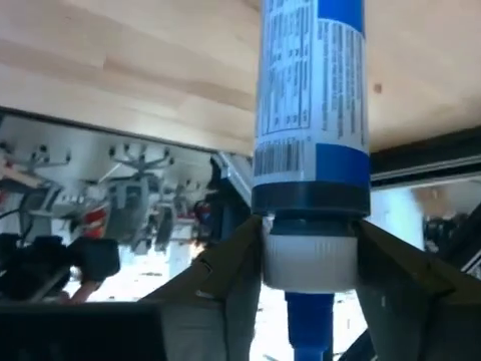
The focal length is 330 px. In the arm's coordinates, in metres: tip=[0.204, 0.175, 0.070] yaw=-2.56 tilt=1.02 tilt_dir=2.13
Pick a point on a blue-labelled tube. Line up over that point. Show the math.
Blue-labelled tube: at (312, 90)
Spot straight below the gripper: (316, 43)
Error right in the image ≈ -0.004 m
Error up in the image ≈ 0.027 m (measured in the arm's xy plane; from this camera angle, the point appears below the landing spot)
Image right, in the arm's axes = (cos(yaw), sin(yaw)) = (cos(-2.56), sin(-2.56)) = (-0.836, -0.549)
Image up, in the arm's axes = (-sin(yaw), cos(yaw)) = (0.549, -0.836)
Move = error right × image right + error up × image up = -0.004 × (-0.836, -0.549) + 0.027 × (0.549, -0.836) = (0.018, -0.020) m
New position = tip + move = (0.204, 0.175) + (0.018, -0.020) = (0.222, 0.155) m
Distance to move = √(0.018² + (-0.020)²) = 0.027 m
Lined up already (within 0.02 m)? 0.027 ≥ 0.02, so no
